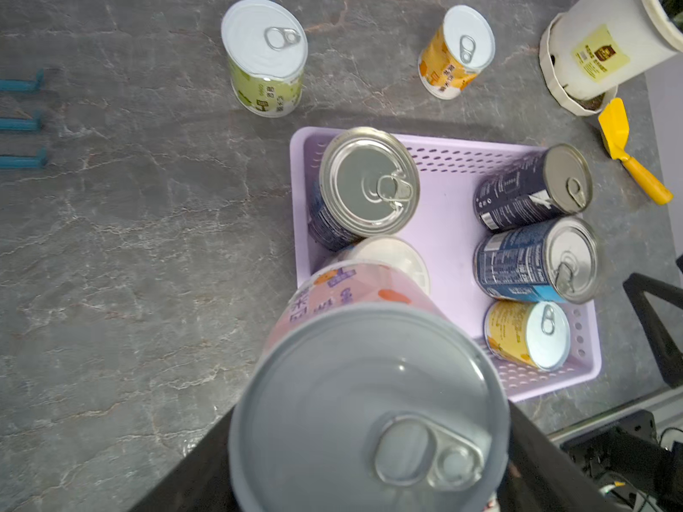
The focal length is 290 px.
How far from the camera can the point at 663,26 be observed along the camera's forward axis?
12.18 inches

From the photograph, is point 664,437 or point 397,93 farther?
point 664,437

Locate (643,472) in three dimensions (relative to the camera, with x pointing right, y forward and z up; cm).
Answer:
(38.6, 33.5, -26.1)

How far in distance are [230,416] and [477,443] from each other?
6.7cm

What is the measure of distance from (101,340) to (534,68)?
653mm

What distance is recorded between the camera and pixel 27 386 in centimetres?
26.5

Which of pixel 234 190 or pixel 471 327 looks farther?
pixel 471 327

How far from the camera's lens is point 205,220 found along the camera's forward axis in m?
0.306

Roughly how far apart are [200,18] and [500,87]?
0.404m

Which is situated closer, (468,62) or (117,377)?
(117,377)

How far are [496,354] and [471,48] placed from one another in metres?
0.358

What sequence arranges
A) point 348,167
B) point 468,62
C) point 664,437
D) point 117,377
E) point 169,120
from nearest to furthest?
point 348,167
point 117,377
point 169,120
point 468,62
point 664,437

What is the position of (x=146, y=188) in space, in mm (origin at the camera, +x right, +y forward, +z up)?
(-187, 296, 61)

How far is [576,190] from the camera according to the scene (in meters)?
0.288

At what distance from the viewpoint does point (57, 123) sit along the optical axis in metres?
0.285

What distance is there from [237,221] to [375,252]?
181mm

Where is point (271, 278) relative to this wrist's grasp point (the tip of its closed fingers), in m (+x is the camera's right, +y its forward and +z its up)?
(-0.082, 0.220, 0.027)

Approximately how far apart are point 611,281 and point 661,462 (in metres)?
0.239

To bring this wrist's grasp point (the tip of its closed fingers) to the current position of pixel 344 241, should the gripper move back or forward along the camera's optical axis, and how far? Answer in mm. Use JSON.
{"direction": "forward", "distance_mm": 153}

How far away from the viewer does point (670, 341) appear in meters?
0.189

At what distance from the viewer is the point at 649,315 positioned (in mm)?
201

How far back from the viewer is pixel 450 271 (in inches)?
14.36

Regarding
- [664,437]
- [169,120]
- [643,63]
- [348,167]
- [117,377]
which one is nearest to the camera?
[348,167]

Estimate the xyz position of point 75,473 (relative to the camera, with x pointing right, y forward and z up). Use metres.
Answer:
(-0.222, 0.267, -0.172)

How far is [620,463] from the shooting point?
0.364 metres

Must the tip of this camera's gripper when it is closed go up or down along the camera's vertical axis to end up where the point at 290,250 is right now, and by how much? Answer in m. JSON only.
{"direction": "up", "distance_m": 0.055}

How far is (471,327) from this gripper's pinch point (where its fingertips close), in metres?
0.319
